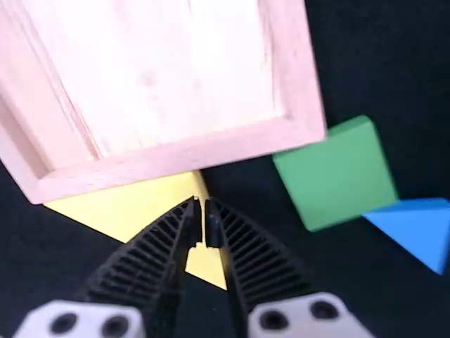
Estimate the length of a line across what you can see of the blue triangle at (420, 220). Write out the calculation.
Physical size: about 2.6 cm
Opposite edges: (401, 245), (438, 198)
Apparent size = sqrt((438 - 401)^2 + (245 - 198)^2) = 60 px
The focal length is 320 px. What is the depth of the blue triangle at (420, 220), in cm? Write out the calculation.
Depth = focal length * physical size / apparent size = 320 * 2.6 / 60 = 13.9 cm
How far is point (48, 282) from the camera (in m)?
0.183
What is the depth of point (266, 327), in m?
0.075
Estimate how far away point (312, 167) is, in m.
0.131
